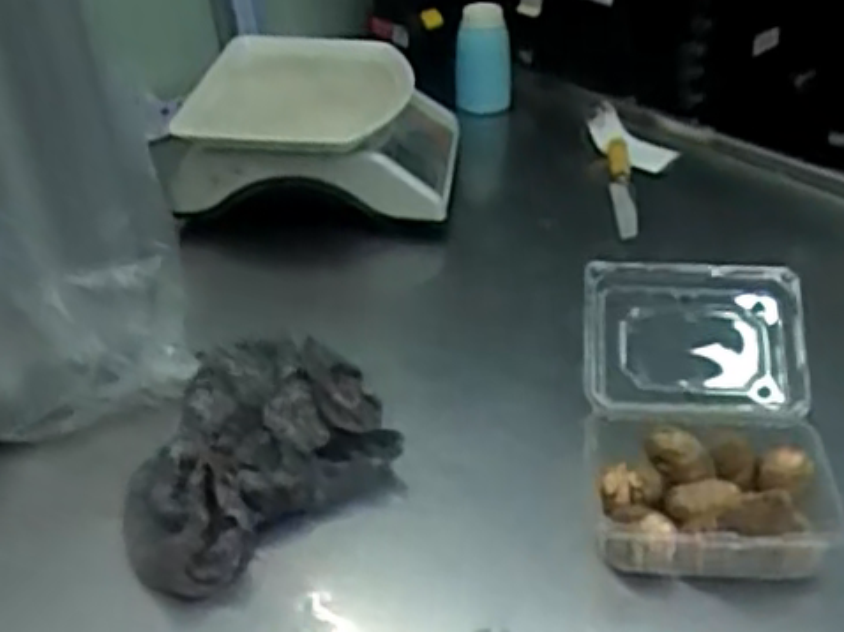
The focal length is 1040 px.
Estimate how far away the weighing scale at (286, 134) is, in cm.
113.5
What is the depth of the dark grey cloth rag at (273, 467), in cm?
80.0
